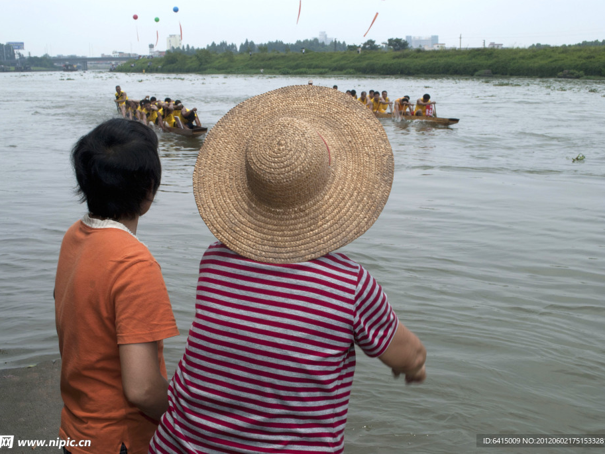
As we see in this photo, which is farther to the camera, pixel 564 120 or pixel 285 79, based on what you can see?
pixel 285 79

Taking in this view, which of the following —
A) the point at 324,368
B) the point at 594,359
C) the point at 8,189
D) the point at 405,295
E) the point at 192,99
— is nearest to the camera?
the point at 324,368

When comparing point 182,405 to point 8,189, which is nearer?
point 182,405

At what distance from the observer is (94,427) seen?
5.07 feet

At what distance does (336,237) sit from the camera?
1.38 meters

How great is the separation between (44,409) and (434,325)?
9.76ft

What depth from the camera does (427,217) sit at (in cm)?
787

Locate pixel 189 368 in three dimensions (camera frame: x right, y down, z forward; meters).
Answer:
(-0.28, 0.35, 1.43)

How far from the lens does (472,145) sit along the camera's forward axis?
15.0m

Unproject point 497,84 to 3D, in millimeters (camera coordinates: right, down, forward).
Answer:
(13407, -9777, 40448)

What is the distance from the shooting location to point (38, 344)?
433cm

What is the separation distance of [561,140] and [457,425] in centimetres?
1367

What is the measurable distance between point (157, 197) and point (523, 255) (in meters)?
5.60

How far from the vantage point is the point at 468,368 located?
4.17m

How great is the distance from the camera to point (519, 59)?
170 ft

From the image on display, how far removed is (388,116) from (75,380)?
2006 centimetres

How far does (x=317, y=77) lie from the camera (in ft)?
200

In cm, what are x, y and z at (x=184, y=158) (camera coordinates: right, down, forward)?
(-276, -161, 1362)

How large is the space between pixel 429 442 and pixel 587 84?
39.4 metres

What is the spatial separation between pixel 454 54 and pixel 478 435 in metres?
61.8

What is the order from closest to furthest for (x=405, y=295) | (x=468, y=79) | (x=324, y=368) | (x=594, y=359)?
(x=324, y=368)
(x=594, y=359)
(x=405, y=295)
(x=468, y=79)

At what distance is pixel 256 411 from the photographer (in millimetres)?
1361

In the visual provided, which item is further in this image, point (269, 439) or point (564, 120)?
point (564, 120)
